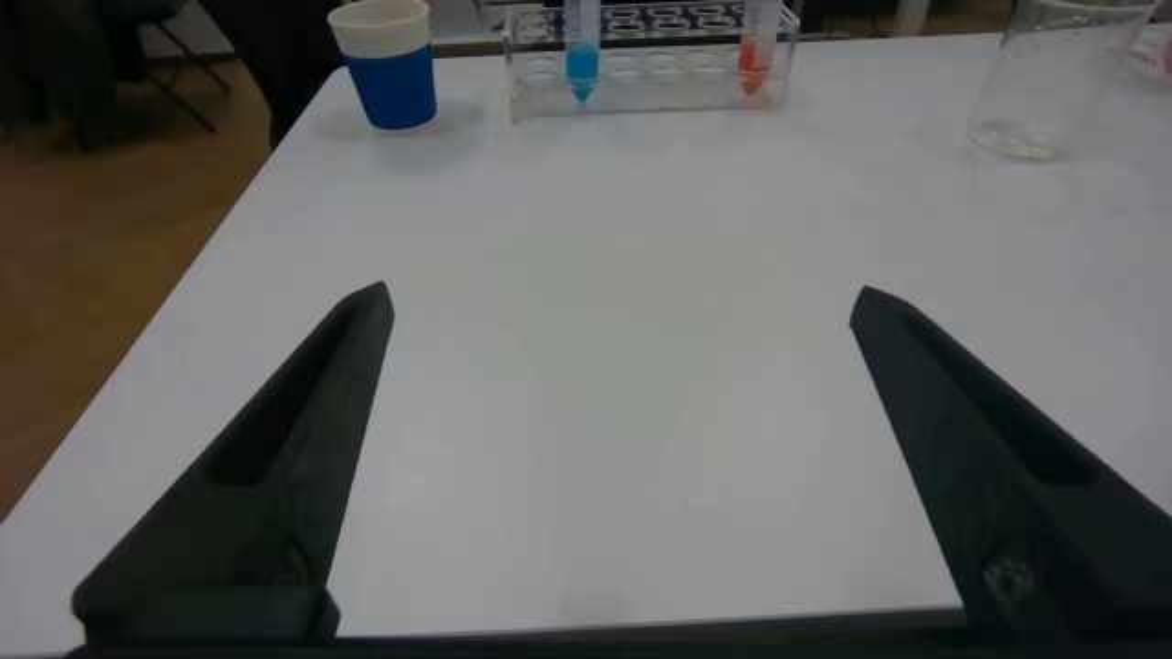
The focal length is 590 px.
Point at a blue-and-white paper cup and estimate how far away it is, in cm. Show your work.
Position in the image: (379, 28)
Edges: (348, 67), (430, 61)
Span in the image = sqrt((430 - 348)**2 + (67 - 61)**2) = 82 px
Real span ~ 6.4 cm
Depth = focal length * real span / span in the image = 590 * 6.4 / 82 = 46.0 cm
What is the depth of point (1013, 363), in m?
0.296
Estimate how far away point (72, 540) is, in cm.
24.4
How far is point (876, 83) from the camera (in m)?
0.545
